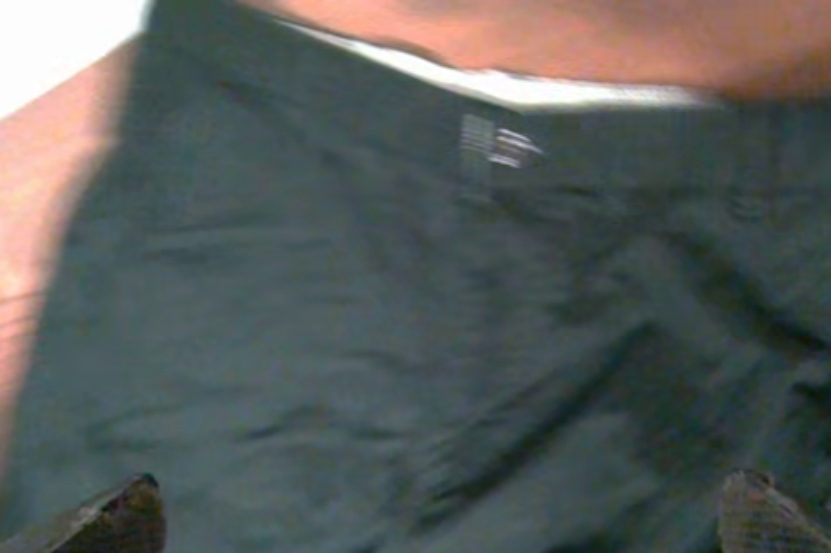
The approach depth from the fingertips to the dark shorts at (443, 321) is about 20.7 centimetres.
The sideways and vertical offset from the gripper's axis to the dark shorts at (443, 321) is 0.3 centimetres to the right and 6.1 centimetres down.
